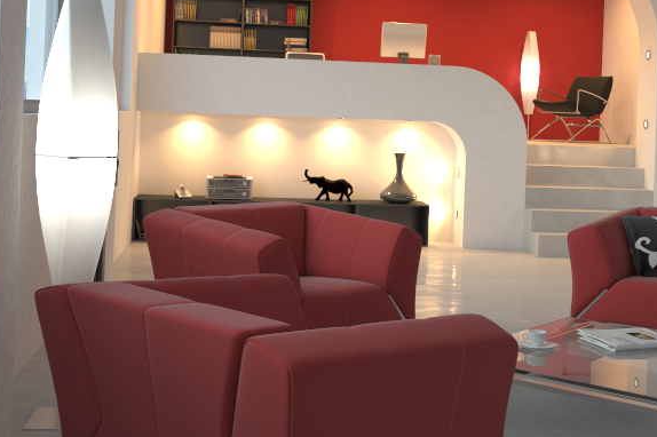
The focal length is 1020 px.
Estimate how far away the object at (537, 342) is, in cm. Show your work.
Edges: (518, 347), (557, 344)
True size: about 16.7 cm
Size in pixels = sqrt((557 - 518)^2 + (347 - 344)^2) = 39 px
Depth = focal length * true size / size in pixels = 1020 * 16.7 / 39 = 436.8 cm
